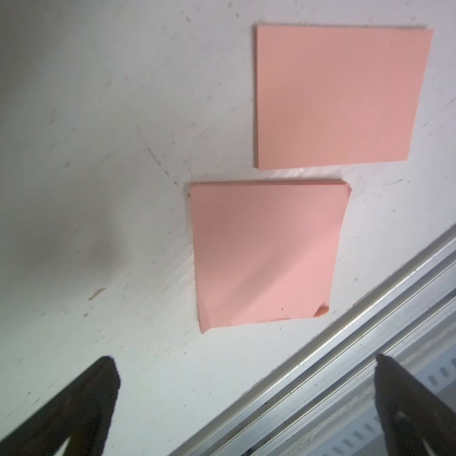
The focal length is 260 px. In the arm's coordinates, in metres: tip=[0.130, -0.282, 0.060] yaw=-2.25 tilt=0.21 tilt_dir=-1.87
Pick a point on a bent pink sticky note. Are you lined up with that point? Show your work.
Bent pink sticky note: at (265, 227)
Where the gripper would land: (234, 286)
Error right in the image ≈ 0.017 m
Error up in the image ≈ 0.032 m
Image right, in the arm's axes = (cos(yaw), sin(yaw)) = (cos(-2.25), sin(-2.25)) = (-0.628, -0.778)
Image up, in the arm's axes = (-sin(yaw), cos(yaw)) = (0.778, -0.628)
Move = error right * image right + error up * image up = 0.017 * (-0.628, -0.778) + 0.032 * (0.778, -0.628) = (0.014, -0.033) m
Goal = tip + move = (0.130, -0.282) + (0.014, -0.033) = (0.144, -0.315) m
Length of the move = sqrt(0.014^2 + (-0.033)^2) = 0.036 m
Lined up (within 0.02 m)? 0.036 >= 0.02, so no
